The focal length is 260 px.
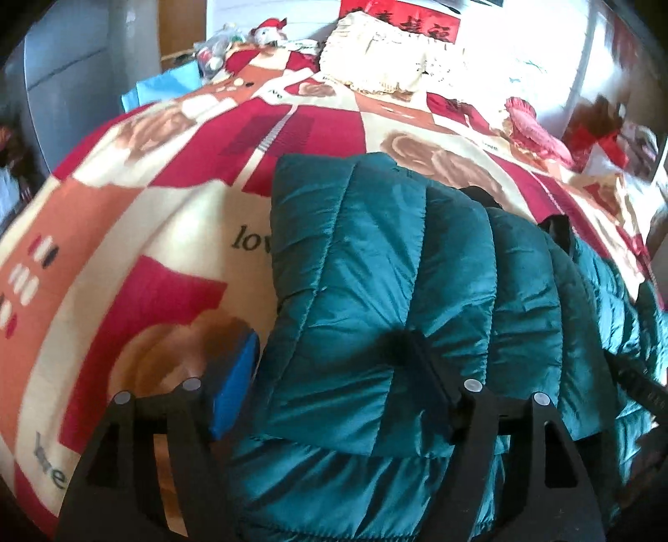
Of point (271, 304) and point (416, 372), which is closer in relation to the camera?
point (416, 372)

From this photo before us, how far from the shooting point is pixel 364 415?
0.090m

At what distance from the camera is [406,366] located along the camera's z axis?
9.8cm

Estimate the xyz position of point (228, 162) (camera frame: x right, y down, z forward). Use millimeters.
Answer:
(-118, -127, 262)

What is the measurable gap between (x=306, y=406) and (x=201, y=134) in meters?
0.388

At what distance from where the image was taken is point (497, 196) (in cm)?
29.6

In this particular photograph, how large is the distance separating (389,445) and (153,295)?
17.5 cm

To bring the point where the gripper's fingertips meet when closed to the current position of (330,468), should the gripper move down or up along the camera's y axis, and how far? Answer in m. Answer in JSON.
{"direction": "down", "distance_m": 0.046}

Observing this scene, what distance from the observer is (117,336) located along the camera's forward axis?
128 millimetres

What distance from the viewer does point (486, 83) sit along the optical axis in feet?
2.195

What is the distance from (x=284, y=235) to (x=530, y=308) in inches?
5.48

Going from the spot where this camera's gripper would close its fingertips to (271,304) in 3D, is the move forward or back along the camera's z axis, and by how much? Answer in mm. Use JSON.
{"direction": "forward", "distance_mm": 36}

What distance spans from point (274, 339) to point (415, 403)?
0.216 ft

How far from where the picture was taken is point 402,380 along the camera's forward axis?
96mm

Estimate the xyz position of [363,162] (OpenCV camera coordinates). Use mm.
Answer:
(22, -74, 161)

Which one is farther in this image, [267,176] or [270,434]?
[267,176]

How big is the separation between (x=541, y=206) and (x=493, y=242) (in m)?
0.330

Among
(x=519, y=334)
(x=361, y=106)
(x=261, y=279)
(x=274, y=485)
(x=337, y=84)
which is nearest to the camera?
(x=274, y=485)

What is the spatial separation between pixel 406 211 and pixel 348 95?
0.600m

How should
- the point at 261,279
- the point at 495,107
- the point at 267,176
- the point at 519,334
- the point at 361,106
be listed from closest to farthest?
the point at 519,334 < the point at 261,279 < the point at 267,176 < the point at 361,106 < the point at 495,107

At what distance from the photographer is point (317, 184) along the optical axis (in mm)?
140

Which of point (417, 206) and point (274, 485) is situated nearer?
point (274, 485)

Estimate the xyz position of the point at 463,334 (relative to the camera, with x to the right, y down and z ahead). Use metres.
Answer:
(0.060, 0.028, 0.103)

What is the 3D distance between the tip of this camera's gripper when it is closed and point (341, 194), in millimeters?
77

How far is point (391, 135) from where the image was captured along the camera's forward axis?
367 mm

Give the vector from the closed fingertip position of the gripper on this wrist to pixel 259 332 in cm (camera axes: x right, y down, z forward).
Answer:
(-4.4, 0.2, 2.3)

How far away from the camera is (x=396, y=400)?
9.3 cm
